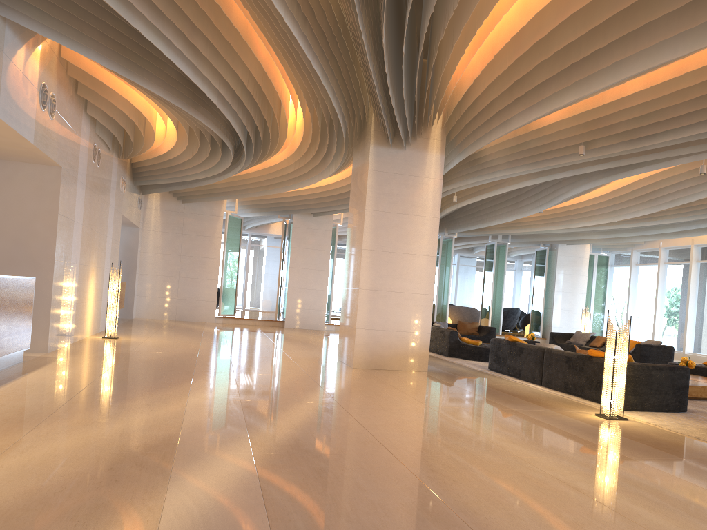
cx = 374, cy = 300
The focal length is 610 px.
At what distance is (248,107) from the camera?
872 centimetres

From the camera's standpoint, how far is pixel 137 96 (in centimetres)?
997

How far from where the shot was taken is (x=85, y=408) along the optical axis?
5.17m

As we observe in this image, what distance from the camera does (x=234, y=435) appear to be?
4638mm

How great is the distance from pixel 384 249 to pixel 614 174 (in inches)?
172

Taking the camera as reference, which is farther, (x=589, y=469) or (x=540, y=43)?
(x=540, y=43)

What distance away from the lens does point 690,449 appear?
5.44 meters

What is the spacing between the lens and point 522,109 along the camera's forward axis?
298 inches

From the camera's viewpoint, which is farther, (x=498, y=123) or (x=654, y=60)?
(x=498, y=123)

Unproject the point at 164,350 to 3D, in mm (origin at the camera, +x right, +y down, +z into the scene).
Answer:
(-3417, 823, 9960)

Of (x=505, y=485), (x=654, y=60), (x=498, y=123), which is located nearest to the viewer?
(x=505, y=485)

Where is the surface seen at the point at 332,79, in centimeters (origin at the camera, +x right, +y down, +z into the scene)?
(-50, -260, 719)

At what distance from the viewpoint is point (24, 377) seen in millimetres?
6411

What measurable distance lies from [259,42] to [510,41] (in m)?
3.00

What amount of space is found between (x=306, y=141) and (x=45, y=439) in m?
8.61

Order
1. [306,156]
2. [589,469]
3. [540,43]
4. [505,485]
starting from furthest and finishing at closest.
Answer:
1. [306,156]
2. [540,43]
3. [589,469]
4. [505,485]

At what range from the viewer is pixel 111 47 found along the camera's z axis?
269 inches

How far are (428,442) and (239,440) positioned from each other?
1494 mm

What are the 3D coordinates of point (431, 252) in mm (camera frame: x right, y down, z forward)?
(913, -767, 9897)

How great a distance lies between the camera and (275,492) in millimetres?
3394

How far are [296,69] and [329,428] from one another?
14.5 ft

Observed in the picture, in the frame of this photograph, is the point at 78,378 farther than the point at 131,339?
No

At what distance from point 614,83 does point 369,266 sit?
4.39 m
